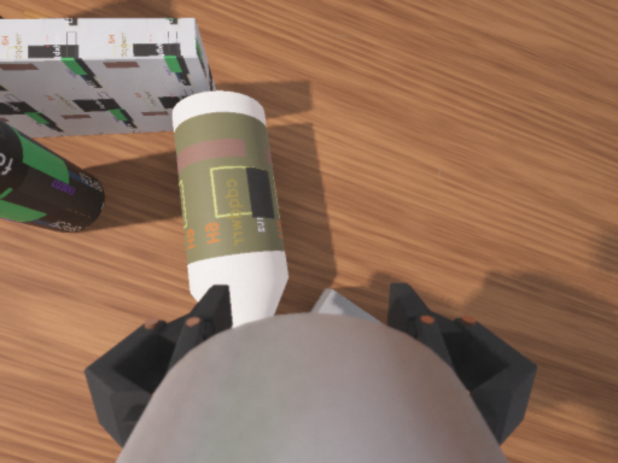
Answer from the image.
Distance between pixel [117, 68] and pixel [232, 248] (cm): 13.1 centimetres
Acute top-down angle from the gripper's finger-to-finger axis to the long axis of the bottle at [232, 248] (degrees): 81 degrees
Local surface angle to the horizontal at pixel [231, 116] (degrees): 18 degrees
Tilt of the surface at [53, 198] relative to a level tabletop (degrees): 90 degrees
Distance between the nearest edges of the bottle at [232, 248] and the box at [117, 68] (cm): 0.8 centimetres
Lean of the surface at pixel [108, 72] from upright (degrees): 0 degrees
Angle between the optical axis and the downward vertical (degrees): 11 degrees
